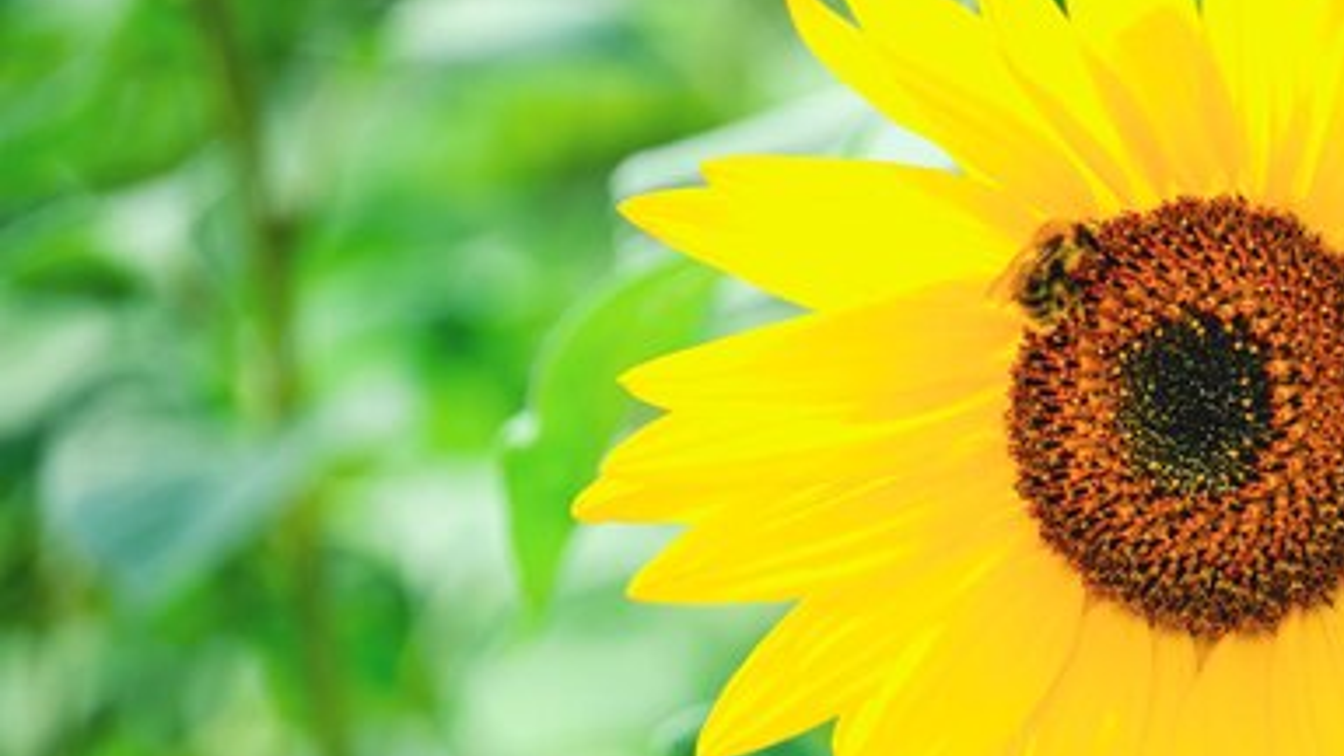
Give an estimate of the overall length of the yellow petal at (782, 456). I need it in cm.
About 5.1 cm
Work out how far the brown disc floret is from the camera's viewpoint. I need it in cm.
About 56.4 cm
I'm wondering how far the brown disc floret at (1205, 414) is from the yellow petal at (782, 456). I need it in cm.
About 6.7 cm
